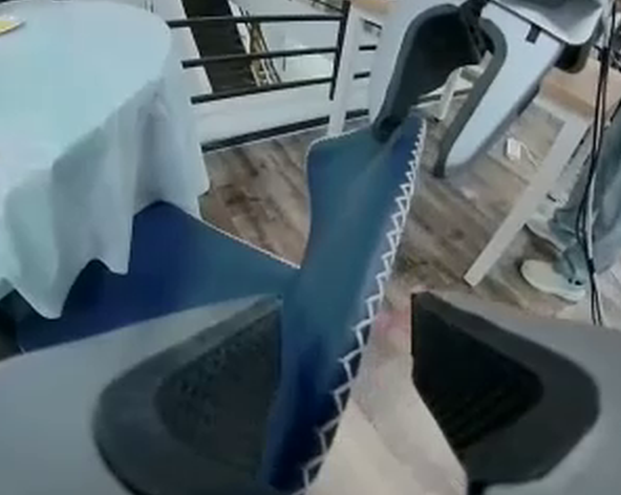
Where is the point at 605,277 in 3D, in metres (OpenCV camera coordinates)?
(1.350, 0.244, 1.172)

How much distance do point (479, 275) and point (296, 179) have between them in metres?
0.847

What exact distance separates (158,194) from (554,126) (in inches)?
113.49

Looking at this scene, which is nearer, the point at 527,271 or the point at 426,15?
the point at 426,15

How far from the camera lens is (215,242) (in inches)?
23.94

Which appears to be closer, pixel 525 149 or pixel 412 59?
pixel 412 59

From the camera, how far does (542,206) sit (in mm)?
1447

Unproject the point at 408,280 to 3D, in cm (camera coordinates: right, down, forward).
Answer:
(34.4, 12.6, 113.0)

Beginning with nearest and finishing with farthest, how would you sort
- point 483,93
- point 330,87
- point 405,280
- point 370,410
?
point 483,93 < point 370,410 < point 405,280 < point 330,87

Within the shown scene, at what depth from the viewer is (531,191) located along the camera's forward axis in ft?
2.502

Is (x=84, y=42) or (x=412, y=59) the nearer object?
(x=412, y=59)

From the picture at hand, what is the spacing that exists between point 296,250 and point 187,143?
661 millimetres

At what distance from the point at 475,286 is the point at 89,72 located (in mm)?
1279

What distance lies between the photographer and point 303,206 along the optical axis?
128.8 centimetres

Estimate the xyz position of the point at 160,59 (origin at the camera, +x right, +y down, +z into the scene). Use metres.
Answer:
(-0.227, -0.255, 0.383)

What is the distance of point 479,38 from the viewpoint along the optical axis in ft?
0.507

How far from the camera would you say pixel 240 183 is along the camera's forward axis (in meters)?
1.323

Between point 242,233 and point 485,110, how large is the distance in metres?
1.089

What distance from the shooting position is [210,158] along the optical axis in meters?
1.395

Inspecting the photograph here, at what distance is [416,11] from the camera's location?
14.4 centimetres

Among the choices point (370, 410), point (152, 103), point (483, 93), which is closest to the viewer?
point (483, 93)

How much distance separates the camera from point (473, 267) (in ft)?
3.570

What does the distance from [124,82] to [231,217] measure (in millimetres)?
882
